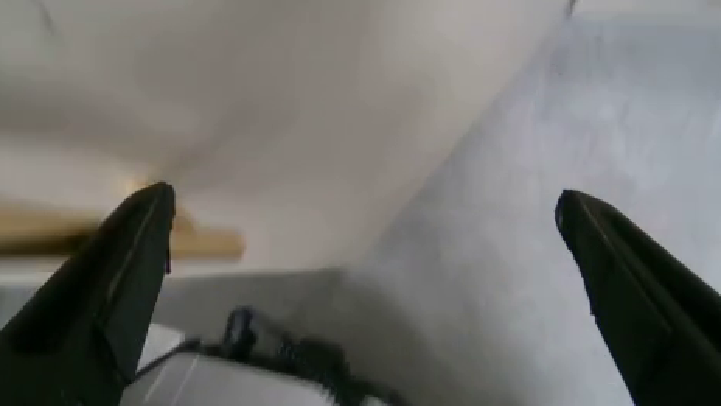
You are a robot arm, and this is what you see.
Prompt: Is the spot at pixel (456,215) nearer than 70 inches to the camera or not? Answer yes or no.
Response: yes

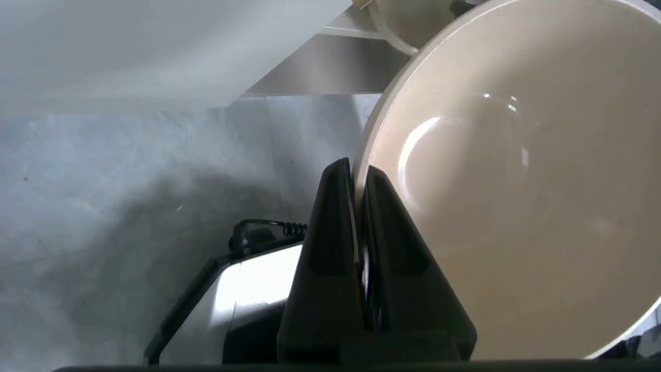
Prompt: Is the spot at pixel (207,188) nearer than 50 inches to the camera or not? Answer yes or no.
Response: yes

